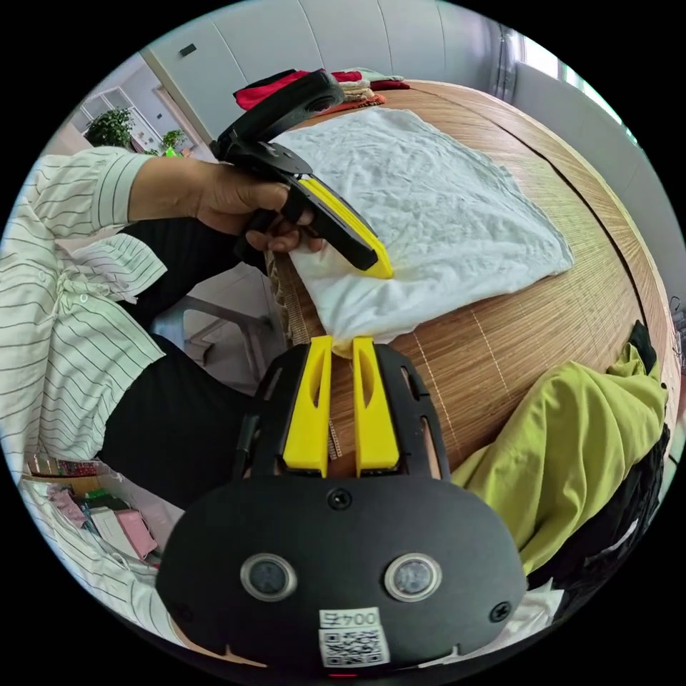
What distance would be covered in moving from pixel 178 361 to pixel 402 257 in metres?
0.340

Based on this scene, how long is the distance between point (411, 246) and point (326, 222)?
3.75 inches

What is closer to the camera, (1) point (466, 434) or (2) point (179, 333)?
(1) point (466, 434)

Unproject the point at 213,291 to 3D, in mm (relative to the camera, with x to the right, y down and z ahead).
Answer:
(-667, -285, 866)

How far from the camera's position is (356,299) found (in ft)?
0.606

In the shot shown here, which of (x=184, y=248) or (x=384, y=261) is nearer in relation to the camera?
(x=384, y=261)

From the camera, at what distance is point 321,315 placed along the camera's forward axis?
188 millimetres

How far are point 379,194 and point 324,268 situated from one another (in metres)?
0.134

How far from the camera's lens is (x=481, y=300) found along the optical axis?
0.600ft

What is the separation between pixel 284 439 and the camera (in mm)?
64

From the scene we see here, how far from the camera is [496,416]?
0.155 m

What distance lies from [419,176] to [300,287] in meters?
0.237

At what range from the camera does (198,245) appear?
0.304 m

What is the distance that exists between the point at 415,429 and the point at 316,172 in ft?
1.176

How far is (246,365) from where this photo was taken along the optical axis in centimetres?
75.9

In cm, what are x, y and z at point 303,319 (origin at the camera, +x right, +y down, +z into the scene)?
(-4.3, -3.0, 20.6)

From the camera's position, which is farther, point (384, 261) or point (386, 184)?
point (386, 184)

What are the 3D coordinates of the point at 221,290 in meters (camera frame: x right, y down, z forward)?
(-0.608, -0.285, 0.859)

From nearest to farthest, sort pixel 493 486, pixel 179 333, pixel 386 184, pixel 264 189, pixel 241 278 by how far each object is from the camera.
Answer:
pixel 493 486
pixel 264 189
pixel 386 184
pixel 179 333
pixel 241 278

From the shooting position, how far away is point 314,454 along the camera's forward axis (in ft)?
0.199

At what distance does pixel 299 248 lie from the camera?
0.213m

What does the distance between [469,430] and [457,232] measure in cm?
20.9

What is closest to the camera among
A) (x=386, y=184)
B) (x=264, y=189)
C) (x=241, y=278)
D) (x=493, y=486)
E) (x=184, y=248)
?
(x=493, y=486)
